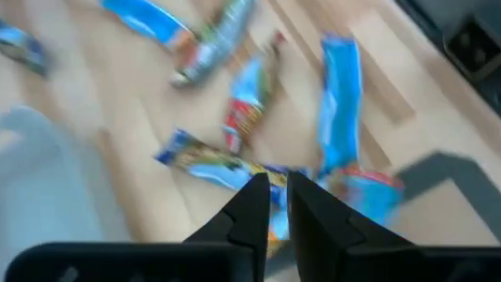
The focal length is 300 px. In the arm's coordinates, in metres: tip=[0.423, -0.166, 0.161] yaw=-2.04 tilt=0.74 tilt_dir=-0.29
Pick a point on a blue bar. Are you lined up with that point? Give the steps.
Blue bar: pixel (231, 164)
Where the gripper would land if it went straight down: (295, 225)
Gap right in the picture ~ -0.049 m
Gap up in the picture ~ 0.047 m
Picture right, in the arm's axes = (cos(yaw), sin(yaw)) = (cos(-2.04), sin(-2.04)) = (-0.452, -0.892)
Picture up, in the arm's axes = (-sin(yaw), cos(yaw)) = (0.892, -0.452)
Move = gap right * picture right + gap up * picture up = -0.049 * (-0.452, -0.892) + 0.047 * (0.892, -0.452) = (0.064, 0.022) m
Target = tip + move = (0.423, -0.166) + (0.064, 0.022) = (0.487, -0.144) m
Distance to move = sqrt(0.064**2 + 0.022**2) = 0.068 m
Lined up (within 0.02 m)? 0.068 >= 0.02, so no
